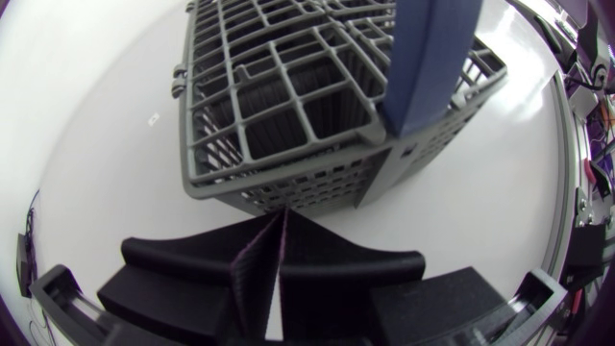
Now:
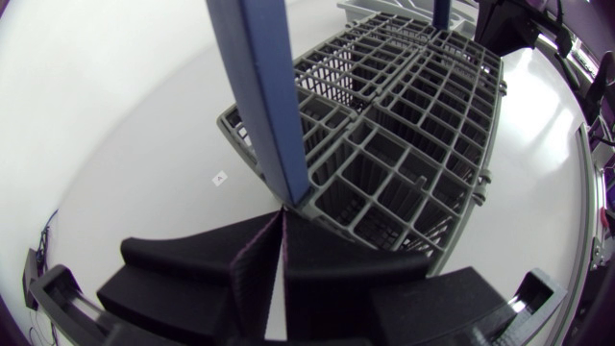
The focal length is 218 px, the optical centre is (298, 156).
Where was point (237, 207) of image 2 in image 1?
[163, 139]
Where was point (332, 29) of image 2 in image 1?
out of view
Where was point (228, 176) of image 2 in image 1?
[160, 115]
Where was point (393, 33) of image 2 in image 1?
out of view
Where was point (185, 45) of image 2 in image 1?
[144, 16]
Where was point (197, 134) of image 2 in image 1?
[143, 87]
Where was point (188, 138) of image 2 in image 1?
[136, 93]
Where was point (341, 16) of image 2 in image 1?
out of view
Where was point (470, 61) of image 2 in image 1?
out of view
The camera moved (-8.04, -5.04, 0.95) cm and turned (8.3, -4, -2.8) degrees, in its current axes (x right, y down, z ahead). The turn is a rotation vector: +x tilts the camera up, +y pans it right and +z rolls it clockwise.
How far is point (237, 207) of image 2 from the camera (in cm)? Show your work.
In image 1: (163, 139)
Lens distortion: too large to triangulate
Estimated depth ≈ 23.1 cm
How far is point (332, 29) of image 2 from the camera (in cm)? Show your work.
In image 1: out of view, so can't triangulate
Estimated depth ≈ 42.4 cm
